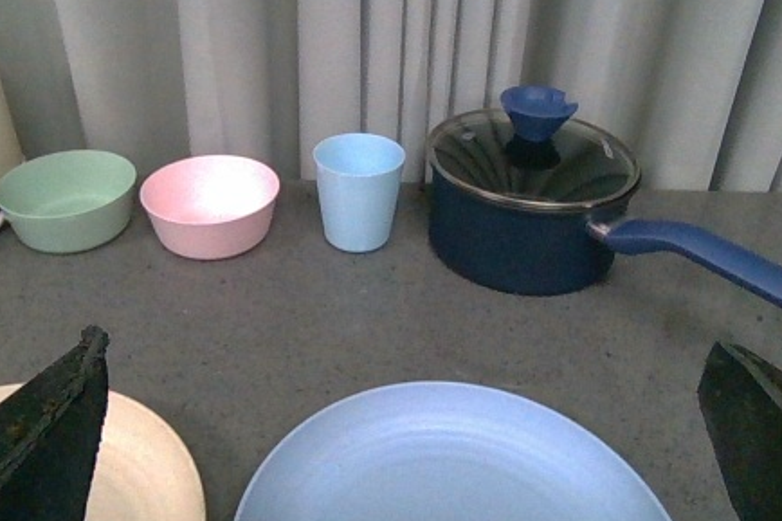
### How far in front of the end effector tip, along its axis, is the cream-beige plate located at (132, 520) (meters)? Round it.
0.17 m

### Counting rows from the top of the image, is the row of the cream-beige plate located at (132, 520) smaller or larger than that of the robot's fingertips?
Larger

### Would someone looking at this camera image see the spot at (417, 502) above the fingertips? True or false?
False

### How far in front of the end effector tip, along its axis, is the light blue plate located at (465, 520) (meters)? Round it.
0.17 m

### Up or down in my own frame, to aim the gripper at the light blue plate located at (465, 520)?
Down

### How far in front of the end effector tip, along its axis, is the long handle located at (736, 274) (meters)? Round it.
0.29 m

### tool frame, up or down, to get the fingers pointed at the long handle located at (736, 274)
Down

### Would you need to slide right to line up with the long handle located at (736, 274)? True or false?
True

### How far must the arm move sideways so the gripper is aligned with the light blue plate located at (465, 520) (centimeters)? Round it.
Right: 6 cm

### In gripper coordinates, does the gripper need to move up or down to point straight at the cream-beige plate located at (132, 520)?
Down

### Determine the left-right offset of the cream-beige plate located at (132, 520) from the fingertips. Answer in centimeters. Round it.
Left: 12 cm

